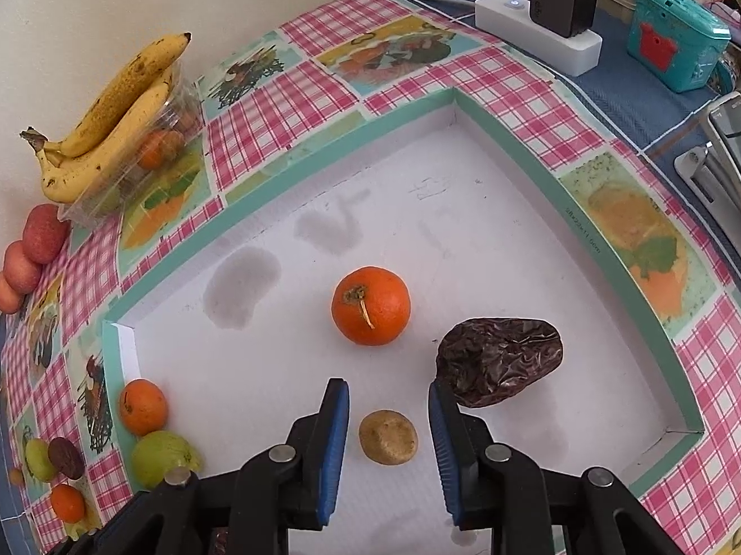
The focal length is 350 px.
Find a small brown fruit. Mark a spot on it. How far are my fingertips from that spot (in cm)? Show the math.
Where the fingertips would meet: pixel (388, 395), depth ≈ 12.9 cm
Small brown fruit: pixel (389, 437), depth ≈ 13.5 cm
Ahead = object depth - fingertip depth = 13.5 - 12.9 = 0.6 cm
Right of the fingertips ≈ 0.0 cm
Down from the fingertips ≈ 2.0 cm
Total distance = √(ahead² + right² + down²) = √(0.6² + 0.0² + 2.0²) = 2.1 cm
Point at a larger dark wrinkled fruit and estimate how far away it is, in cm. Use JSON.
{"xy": [500, 356], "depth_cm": 12.4}
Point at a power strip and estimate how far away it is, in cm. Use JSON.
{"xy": [537, 30], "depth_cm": 19.1}
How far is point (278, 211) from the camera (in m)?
0.201
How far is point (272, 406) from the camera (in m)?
0.172
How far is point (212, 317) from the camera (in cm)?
19.7
